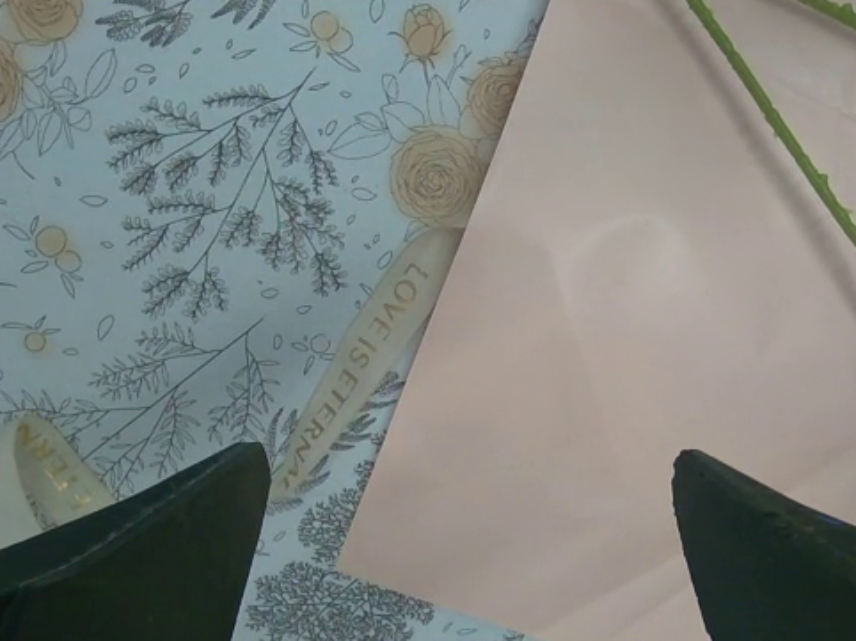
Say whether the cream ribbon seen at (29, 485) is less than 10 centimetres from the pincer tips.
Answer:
No
